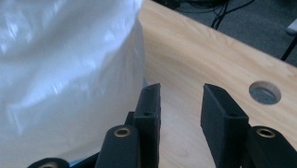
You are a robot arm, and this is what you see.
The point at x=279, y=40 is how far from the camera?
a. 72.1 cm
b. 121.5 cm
b
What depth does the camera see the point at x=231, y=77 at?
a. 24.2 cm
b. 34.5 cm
b
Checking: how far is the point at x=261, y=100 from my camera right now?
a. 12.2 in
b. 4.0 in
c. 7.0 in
a
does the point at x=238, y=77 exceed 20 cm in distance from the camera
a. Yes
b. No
a
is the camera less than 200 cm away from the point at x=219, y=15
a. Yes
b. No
a
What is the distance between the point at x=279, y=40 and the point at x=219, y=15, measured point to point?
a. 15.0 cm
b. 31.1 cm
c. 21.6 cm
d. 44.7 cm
d
